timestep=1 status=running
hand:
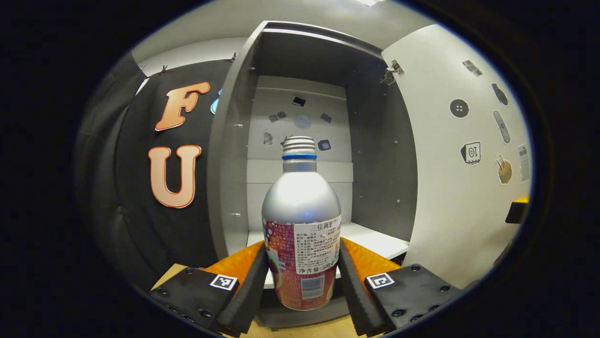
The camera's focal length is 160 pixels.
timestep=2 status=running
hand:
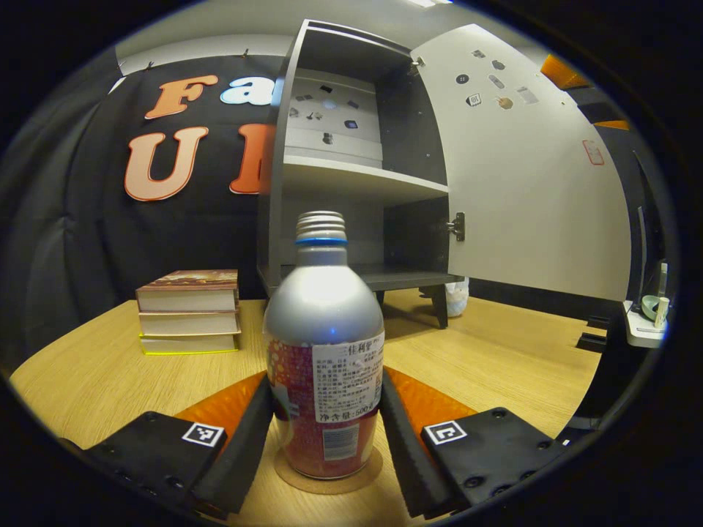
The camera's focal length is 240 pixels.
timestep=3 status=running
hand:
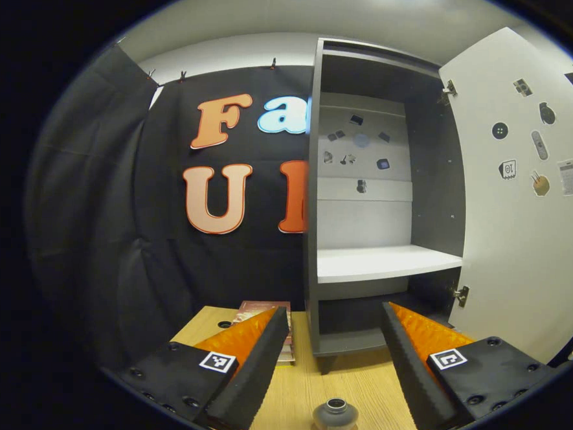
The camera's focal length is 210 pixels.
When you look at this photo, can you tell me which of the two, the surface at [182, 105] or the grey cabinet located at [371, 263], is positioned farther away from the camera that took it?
The more distant is the surface at [182, 105].
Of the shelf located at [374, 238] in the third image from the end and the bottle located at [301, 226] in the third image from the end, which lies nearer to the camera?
Should be the bottle.
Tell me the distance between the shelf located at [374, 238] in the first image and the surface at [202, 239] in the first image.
~0.652 m
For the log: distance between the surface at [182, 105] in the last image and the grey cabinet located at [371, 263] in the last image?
My estimate is 1.153 m.
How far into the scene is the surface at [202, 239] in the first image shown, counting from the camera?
About 0.498 m from the camera.
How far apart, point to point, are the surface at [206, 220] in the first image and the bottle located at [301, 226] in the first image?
Looks like 0.609 m.
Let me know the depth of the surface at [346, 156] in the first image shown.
0.516 m or so.
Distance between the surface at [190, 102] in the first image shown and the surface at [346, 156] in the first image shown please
Best guess: 0.781 m.
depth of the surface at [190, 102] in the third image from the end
About 0.552 m.
